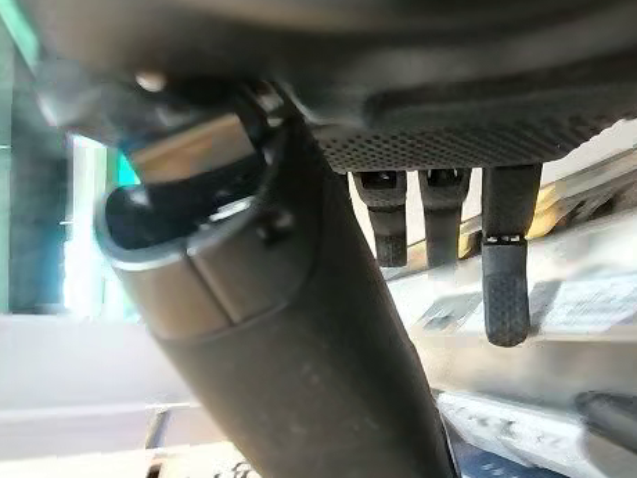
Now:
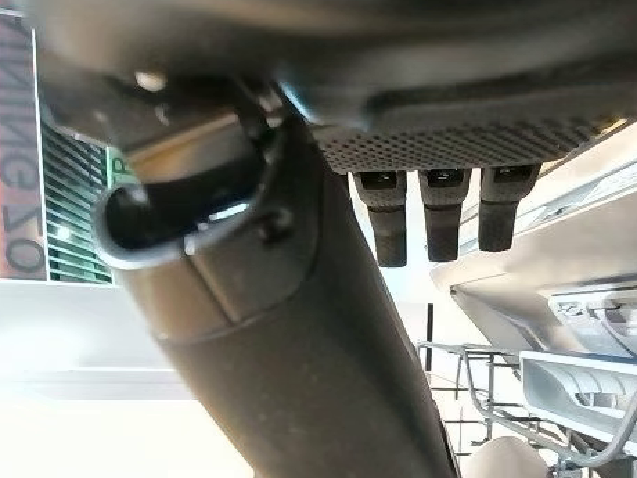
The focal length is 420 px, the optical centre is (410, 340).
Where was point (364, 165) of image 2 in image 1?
on the gripper
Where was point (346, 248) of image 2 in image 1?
on the gripper
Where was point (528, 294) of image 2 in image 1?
hidden
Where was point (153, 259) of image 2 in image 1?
on the gripper
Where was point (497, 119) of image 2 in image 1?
on the gripper
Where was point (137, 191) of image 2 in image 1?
on the gripper
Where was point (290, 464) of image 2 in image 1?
on the gripper
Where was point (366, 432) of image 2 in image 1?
on the gripper
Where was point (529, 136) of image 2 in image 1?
on the gripper
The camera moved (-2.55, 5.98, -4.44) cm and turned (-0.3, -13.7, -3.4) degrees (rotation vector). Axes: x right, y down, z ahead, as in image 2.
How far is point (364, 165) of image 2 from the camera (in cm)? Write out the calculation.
Match in image 1: it moves with the camera, so can't triangulate
Depth ≈ 8.2 cm
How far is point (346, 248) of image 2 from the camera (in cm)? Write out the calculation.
Match in image 1: it moves with the camera, so can't triangulate
Depth ≈ 6.4 cm
